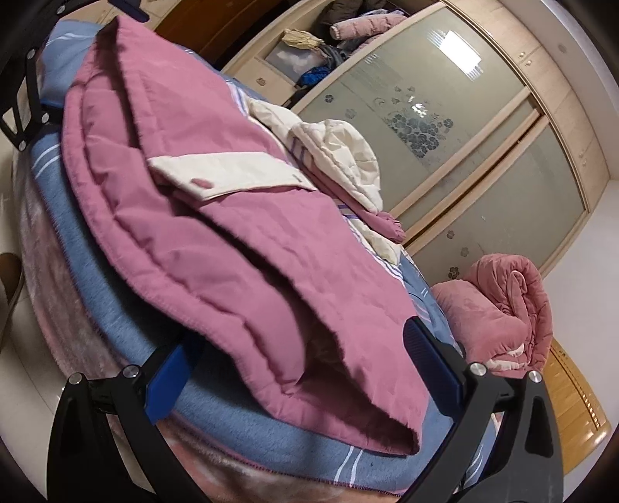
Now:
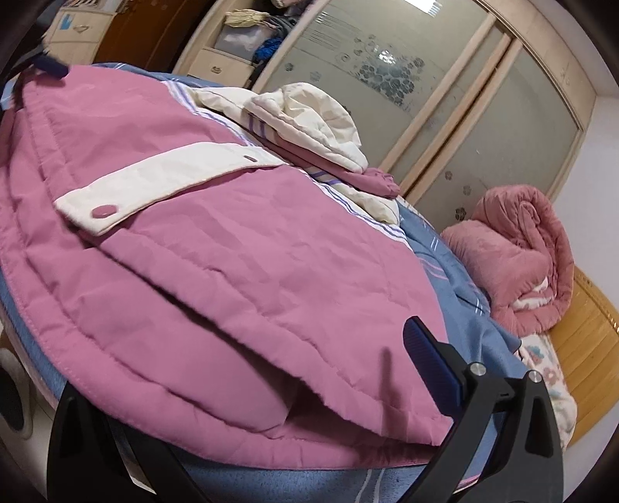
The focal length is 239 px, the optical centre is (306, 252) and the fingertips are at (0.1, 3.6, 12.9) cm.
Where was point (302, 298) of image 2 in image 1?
[333, 289]
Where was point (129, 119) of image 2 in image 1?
[215, 114]
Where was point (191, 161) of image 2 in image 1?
[259, 167]
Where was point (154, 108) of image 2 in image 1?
[228, 109]
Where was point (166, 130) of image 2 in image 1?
[239, 133]
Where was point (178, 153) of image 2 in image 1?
[247, 156]
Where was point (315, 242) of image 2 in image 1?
[342, 256]
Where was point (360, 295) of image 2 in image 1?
[366, 303]
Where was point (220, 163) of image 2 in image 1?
[279, 175]
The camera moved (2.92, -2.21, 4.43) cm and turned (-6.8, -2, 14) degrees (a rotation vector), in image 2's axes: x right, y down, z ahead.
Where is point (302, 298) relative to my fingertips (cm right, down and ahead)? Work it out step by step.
Match in image 1: (333, 289)
Lens distortion: small
With the camera's turn undone = (333, 289) rotated by (6.8, 2, -14) degrees = (346, 252)
Parallax in y = 252 − 298 = -46 px
Pixels from centre = 252 − 252 = 0 px
Depth = (focal length × move down − pixels from centre × move ahead) / parallax = (239 × (-2.21) − 0 × 4.43) / (-46) = (-528.19 − 0) / (-46) = -528.19 / (-46) = 11.5 cm
Right of the camera = (x − centre x) × depth / focal length = (302 − 306) × 11.5 / 239 = -0.2 cm
Down from the camera = (y − centre y) × depth / focal length = (298 − 252) × 11.5 / 239 = 2.2 cm
Offset = (right, down, depth) − fingertips = (-0.2, 2.2, 11.5) − (0.1, 3.6, 12.9) = (-0.3, -1.4, -1.4) cm
Would closing now pinch that exact spot? maybe
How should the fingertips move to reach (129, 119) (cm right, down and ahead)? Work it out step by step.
Match in image 1: (215, 114)
Lens distortion: too large to triangulate
Depth by eye ≈ 13.8 cm
Right of the camera ≈ -15.3 cm
Down from the camera ≈ -11.5 cm
Offset = (right, down, depth) − fingertips = (-15.3, -11.5, 13.8) − (0.1, 3.6, 12.9) = (-15.4, -15.1, 0.9) cm
Would closing now pinch that exact spot? no
